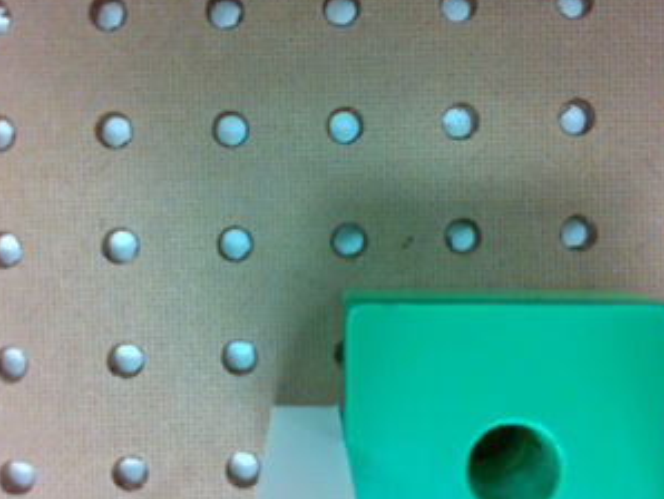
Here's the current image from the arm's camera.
Estimate the distance from the camera to the spot at column 65, row 177. Give it in cm. Round it. Reply in plain English.
Roughly 15 cm from the viewpoint.
I'd like the distance from the camera to the spot at column 152, row 116. Give it in cm. Round it. Reply in plain English.
It's about 15 cm away.
Estimate the camera's range to the spot at column 457, row 43. Give it in cm. Round it. Reply in plain English.
That's 15 cm.
I'd like the distance from the camera to the spot at column 464, row 92. Give it in cm. Round it. Reply in plain English.
Maybe 15 cm.
What's the range from the camera to the spot at column 580, row 252 (cm)? Round it. Reply in plain English.
15 cm or so.
I'd like the distance from the camera to the spot at column 7, row 277. Give it in cm. Round it. Reply in plain English.
15 cm, roughly.
